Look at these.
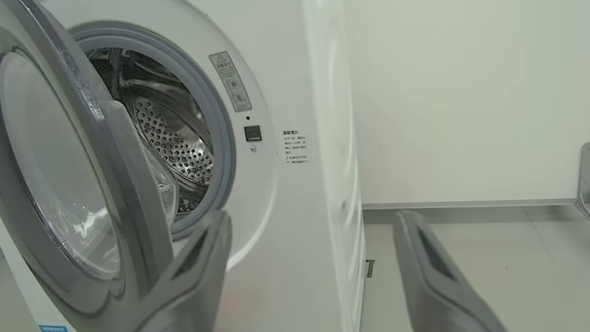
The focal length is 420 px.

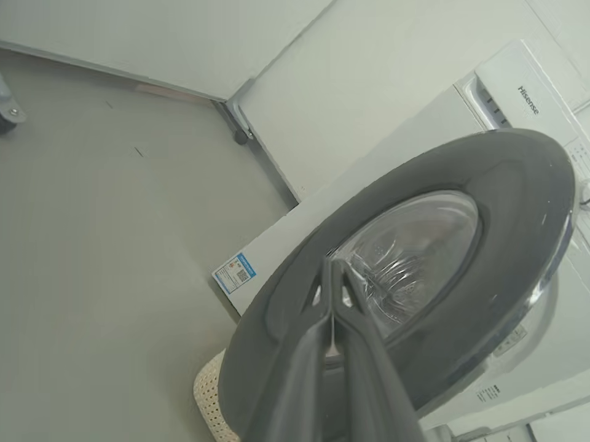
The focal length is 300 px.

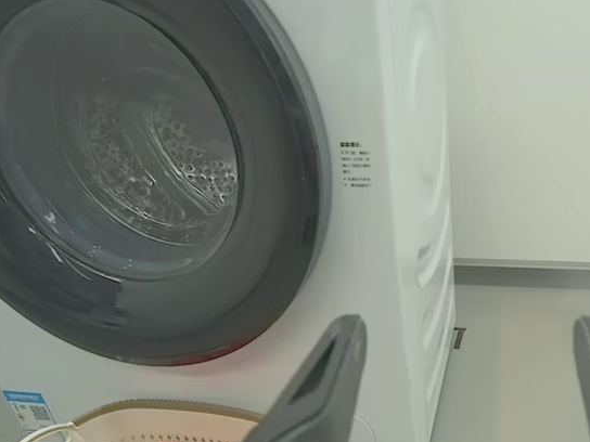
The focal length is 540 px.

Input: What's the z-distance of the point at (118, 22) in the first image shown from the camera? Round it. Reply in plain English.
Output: Roughly 50 cm.
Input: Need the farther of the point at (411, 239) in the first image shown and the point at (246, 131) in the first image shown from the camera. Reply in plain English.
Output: The point at (246, 131) in the first image shown is deeper.
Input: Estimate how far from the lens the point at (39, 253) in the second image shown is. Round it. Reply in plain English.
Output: About 51 cm from the camera.
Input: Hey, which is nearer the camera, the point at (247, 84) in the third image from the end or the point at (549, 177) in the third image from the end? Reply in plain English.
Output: The point at (247, 84) in the third image from the end, by the look of it.
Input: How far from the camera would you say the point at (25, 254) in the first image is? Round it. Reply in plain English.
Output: Somewhere near 59 cm.
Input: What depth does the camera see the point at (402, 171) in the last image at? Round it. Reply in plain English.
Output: Maybe 51 cm.
